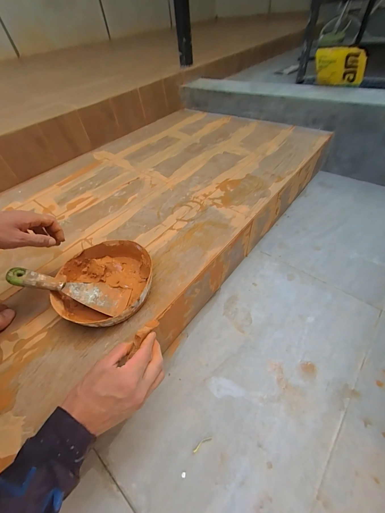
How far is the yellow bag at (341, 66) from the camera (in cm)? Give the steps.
Edges: (314, 62), (366, 62)
Physical span across the line of sight ≈ 19.5 cm
Span in pixels = 366 - 314 = 52 px
Focal length ≈ 220 px
Depth = focal length × physical span / span in pixels = 220 × 19.5 / 52 = 82.5 cm
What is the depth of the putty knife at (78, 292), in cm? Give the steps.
Edges: (5, 275), (127, 304)
Physical span across the line of sight ≈ 22.7 cm
Span in pixels = √((127 - 5)² + (304 - 275)²) = 125 px
Depth = focal length × physical span / span in pixels = 220 × 22.7 / 125 = 40.0 cm
